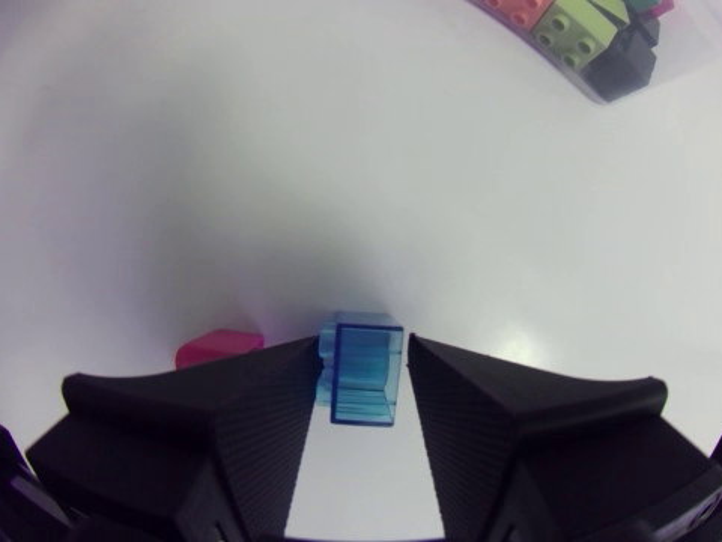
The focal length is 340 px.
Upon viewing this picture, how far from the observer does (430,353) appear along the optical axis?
81 millimetres

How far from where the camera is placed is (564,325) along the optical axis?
0.13 metres

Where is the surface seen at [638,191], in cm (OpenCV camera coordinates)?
(14.6, -3.9, 13.2)

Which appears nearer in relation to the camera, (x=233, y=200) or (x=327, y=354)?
(x=327, y=354)

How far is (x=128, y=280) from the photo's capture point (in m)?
0.12

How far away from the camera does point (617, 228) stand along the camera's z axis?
13.1cm

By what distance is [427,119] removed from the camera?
12.7 centimetres

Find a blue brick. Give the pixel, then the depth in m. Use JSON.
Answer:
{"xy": [364, 369], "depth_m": 0.093}

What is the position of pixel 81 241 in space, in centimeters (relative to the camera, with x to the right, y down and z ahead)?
(-12.9, -1.1, 11.9)

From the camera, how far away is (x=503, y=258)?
0.420ft

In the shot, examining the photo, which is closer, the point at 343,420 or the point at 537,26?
the point at 343,420

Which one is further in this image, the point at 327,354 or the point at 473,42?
the point at 473,42

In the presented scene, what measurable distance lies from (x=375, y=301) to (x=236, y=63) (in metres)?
0.12

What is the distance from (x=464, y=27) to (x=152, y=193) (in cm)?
16.0

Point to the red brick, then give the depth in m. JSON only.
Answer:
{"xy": [217, 347], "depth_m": 0.096}

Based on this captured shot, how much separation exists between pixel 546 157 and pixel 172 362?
182mm

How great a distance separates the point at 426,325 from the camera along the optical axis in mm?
126

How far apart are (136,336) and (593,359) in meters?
0.20

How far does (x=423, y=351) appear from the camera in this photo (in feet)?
0.29
